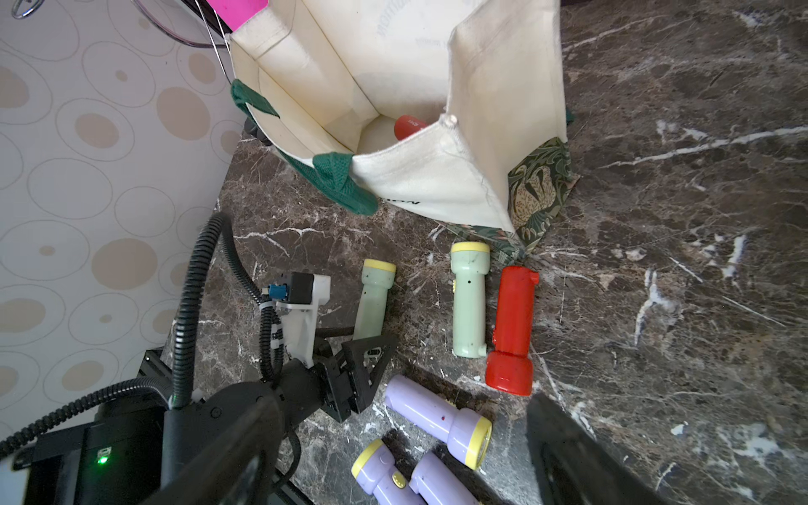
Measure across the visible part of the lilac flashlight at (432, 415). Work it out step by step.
Actual size ~ 12.1 cm
Endpoints: (386, 388), (486, 448)
Apparent size = sqrt((486 - 386)**2 + (448 - 388)**2) = 117 px
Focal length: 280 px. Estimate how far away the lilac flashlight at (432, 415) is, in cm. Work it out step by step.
Distance = focal length * actual size / apparent size = 280 * 12.1 / 117 = 29.0 cm
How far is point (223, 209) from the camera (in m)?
0.658
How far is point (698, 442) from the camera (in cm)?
23.8
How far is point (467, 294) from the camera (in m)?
0.319
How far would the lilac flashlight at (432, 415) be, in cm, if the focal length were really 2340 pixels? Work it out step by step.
Distance = focal length * actual size / apparent size = 2340 * 12.1 / 117 = 242.0 cm
